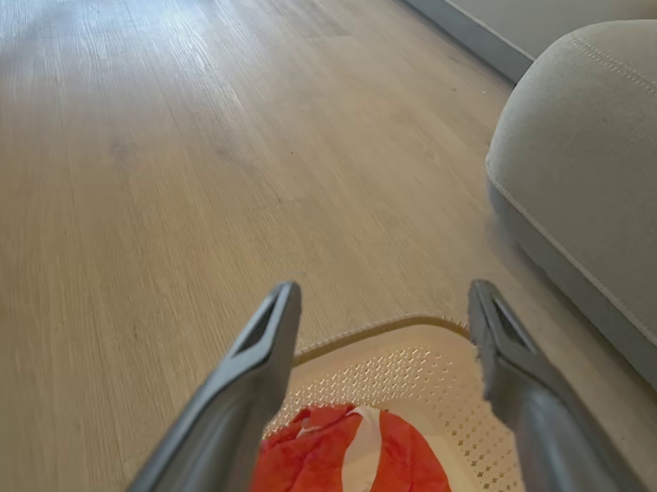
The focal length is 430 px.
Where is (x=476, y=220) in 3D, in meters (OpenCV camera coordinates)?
(0.261, -0.045, 0.726)

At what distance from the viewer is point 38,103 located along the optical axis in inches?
34.29

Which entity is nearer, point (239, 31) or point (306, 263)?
point (306, 263)

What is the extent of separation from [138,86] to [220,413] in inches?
39.26

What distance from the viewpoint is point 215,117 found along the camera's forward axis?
881mm

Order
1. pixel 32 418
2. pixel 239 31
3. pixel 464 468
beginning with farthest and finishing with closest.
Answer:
1. pixel 239 31
2. pixel 32 418
3. pixel 464 468

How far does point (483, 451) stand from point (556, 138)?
14.67 inches

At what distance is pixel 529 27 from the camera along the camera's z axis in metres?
0.926

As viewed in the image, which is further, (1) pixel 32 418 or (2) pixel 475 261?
(2) pixel 475 261

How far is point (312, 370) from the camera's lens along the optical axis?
391 millimetres

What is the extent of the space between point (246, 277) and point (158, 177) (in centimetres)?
26.1

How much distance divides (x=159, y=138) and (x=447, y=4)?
0.871m

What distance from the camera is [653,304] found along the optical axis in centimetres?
42.5

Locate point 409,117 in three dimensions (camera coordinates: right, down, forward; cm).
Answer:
(18.0, -29.1, 93.9)

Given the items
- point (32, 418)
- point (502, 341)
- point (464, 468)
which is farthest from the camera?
point (32, 418)

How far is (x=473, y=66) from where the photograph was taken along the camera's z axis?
1.143 m

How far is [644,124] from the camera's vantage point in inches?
15.56

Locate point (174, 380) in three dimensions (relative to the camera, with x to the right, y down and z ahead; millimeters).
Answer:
(-175, 155, 525)

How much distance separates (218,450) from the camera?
6.9cm

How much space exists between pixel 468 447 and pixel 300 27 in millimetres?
1145

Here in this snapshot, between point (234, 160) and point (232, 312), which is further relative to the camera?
point (234, 160)

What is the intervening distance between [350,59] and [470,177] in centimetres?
50.5

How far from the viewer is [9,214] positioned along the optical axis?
2.245 feet
